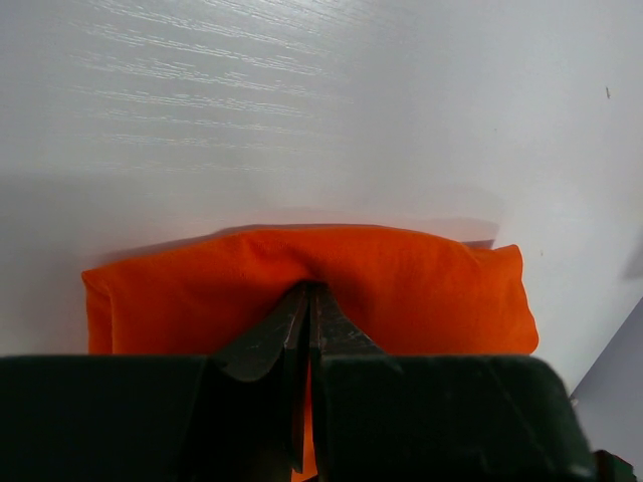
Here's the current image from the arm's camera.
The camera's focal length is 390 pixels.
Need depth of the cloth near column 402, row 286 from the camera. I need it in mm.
163 millimetres
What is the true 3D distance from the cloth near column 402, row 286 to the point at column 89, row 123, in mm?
122 millimetres
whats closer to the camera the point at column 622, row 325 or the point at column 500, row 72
the point at column 500, row 72
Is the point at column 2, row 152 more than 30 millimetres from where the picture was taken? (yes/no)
yes
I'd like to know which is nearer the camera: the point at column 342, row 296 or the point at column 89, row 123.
the point at column 89, row 123
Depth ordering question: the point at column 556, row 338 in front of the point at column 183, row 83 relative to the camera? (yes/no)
no
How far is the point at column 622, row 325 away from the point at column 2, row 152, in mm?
796 millimetres
